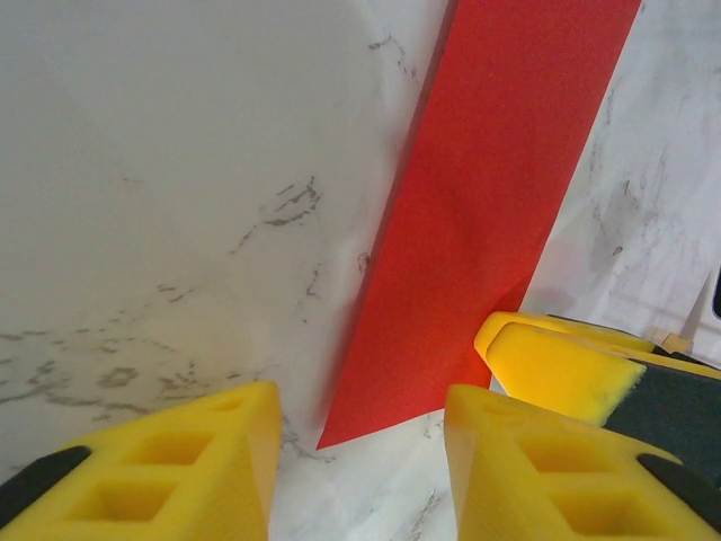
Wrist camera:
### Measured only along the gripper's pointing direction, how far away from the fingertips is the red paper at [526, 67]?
About 0.070 meters along the axis.

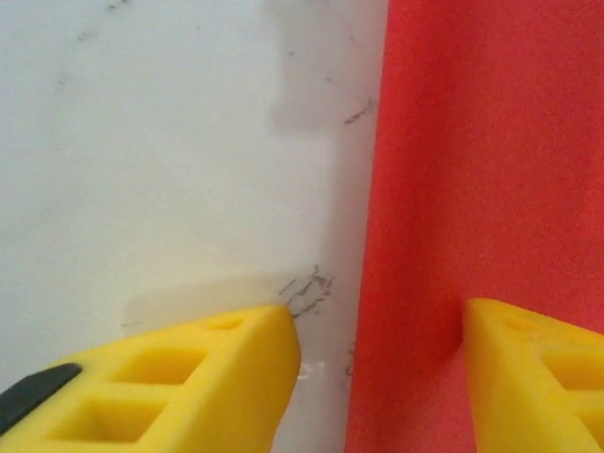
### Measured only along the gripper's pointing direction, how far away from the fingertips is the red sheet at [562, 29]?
About 0.032 meters along the axis.

